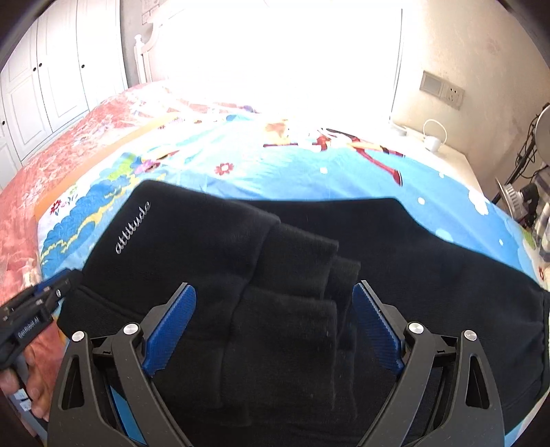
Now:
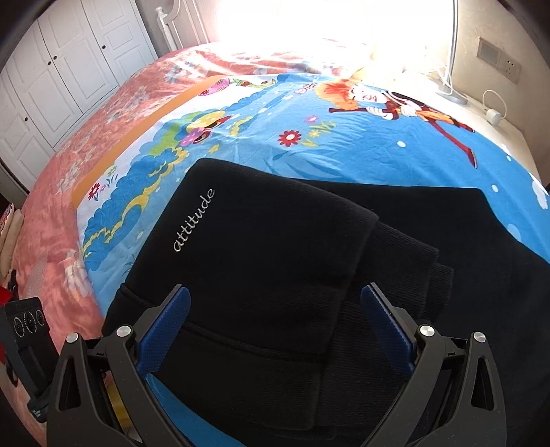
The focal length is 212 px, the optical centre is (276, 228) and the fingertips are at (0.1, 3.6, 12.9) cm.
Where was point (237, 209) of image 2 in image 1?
[165, 218]
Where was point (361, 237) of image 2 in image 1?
[262, 235]
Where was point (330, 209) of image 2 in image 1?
[238, 215]
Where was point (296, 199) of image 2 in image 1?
[212, 209]
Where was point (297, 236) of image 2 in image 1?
[210, 236]
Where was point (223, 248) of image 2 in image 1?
[152, 249]
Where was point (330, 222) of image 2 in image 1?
[237, 225]
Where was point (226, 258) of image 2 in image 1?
[154, 256]
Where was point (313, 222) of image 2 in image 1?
[223, 225]
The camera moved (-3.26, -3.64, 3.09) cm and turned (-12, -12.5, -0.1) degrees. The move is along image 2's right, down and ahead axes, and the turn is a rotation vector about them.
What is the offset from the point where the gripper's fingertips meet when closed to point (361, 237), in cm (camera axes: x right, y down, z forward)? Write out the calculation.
Match in image 1: (262, 235)
Lens distortion: too large to triangulate
Estimated depth: about 13.8 cm
Right of the camera: about 5.9 cm
Down from the camera: about 0.7 cm
From the fingertips = (right, down, depth) - fingertips = (5.9, 0.7, 13.8) - (0.1, 3.6, 12.9) = (5.8, -2.9, 0.9) cm
Between the fingers? no
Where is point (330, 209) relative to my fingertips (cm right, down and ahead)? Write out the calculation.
Match in image 1: (238, 215)
Lens distortion: small
With the camera's turn undone = (238, 215) rotated by (12, 12.5, 0.1) degrees = (284, 170)
Shift in x = 284 - 330 = -46 px
Pixels from centre = 284 - 276 = 8 px
Depth = (focal length * move right - pixels from centre * move ahead) / shift = (212 * (-3.26) - 8 * 3.09) / (-46) = (-691.12 - 24.72) / (-46) = -715.84 / (-46) = 15.6 cm
Right of the camera = (x - centre x) * depth / focal length = (330 - 276) * 15.6 / 212 = 4.0 cm
Down from the camera = (y - centre y) * depth / focal length = (209 - 228) * 15.6 / 212 = -1.4 cm
From the fingertips = (right, down, depth) - fingertips = (4.0, -1.4, 15.6) - (0.1, 3.6, 12.9) = (3.9, -5.0, 2.7) cm
Between the fingers? no
